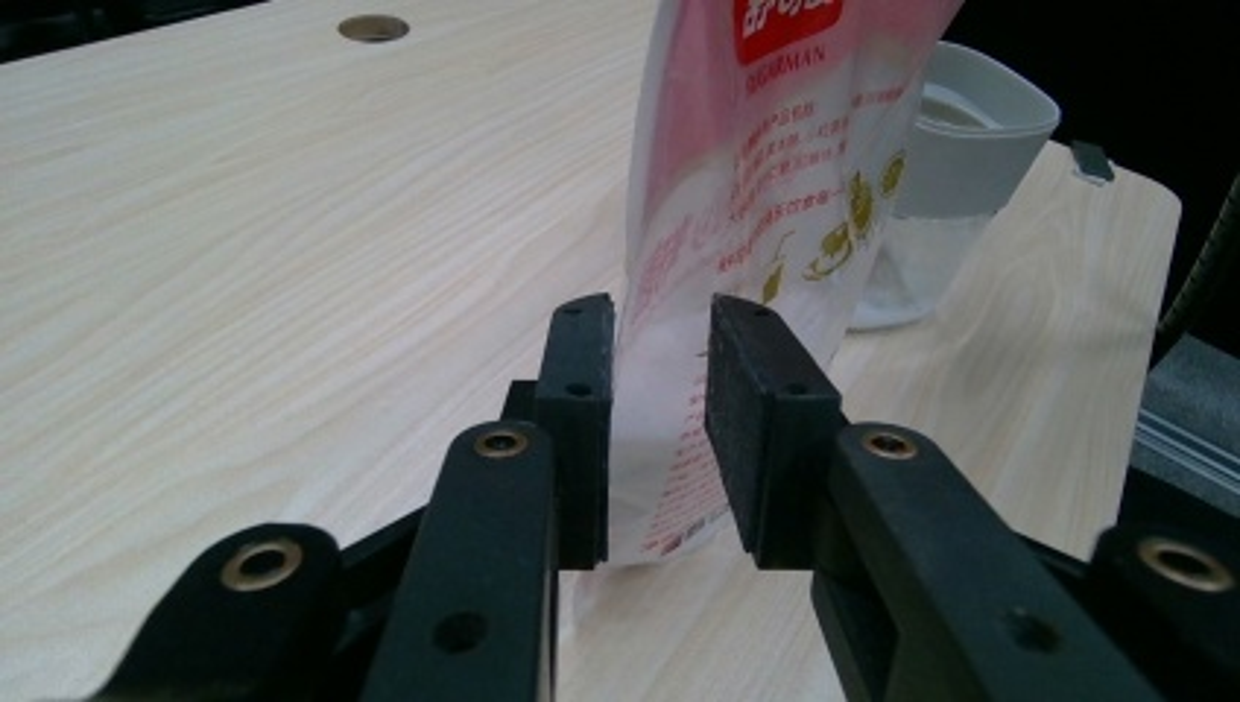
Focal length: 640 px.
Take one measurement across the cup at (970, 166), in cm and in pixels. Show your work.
True span ≈ 10.6 cm
Endpoints: (928, 311), (1001, 64)
Span in the image = √((1001 - 928)² + (311 - 64)²) = 258 px
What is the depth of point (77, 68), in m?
0.373
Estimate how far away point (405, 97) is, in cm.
39.4
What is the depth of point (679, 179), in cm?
9.8
